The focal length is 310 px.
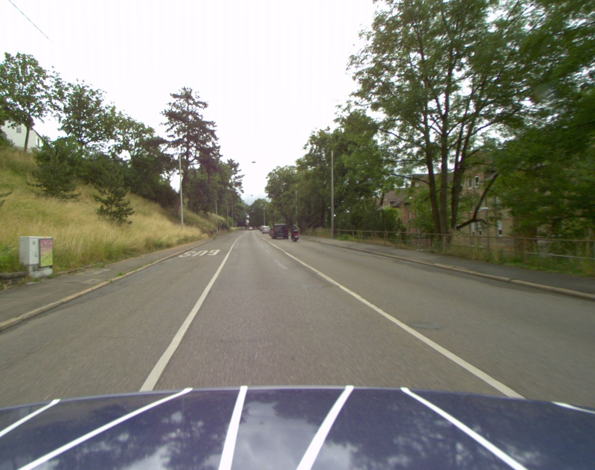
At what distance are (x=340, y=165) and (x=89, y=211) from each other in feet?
82.8

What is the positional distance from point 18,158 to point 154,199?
16280mm

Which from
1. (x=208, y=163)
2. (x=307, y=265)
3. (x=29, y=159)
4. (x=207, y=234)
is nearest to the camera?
(x=307, y=265)

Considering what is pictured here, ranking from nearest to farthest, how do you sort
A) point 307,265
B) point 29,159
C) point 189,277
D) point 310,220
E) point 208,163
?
point 189,277
point 307,265
point 29,159
point 208,163
point 310,220

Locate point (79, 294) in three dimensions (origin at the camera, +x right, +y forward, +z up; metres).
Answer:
(-5.83, 7.54, -1.59)

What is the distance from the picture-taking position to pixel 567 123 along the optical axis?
11.7m

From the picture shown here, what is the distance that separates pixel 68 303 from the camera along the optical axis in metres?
6.67

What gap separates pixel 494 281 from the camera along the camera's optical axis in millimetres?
9633

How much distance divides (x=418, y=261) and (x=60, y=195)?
85.1 feet

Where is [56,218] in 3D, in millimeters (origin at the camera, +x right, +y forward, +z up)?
(-14196, 16310, 957)

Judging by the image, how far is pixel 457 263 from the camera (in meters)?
12.5

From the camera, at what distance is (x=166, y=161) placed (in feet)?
136

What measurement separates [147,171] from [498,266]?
150 feet

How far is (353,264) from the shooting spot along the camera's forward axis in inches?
491

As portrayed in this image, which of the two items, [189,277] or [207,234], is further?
[207,234]

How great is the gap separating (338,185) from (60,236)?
88.3 ft

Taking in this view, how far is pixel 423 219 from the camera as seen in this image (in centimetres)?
3349

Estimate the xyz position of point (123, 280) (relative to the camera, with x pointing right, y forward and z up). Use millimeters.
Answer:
(-5935, 9820, -1547)

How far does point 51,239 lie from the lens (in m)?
10.3

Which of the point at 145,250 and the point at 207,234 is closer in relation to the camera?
the point at 145,250

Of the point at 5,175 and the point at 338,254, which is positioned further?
the point at 5,175

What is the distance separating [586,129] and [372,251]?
906cm

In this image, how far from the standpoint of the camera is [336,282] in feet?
28.5
